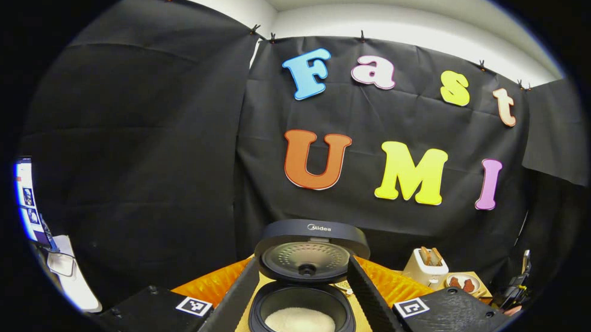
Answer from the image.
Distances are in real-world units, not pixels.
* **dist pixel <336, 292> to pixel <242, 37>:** 132.7 cm
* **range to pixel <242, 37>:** 82.4 cm
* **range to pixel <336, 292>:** 36.5 cm
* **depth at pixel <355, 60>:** 84.9 cm
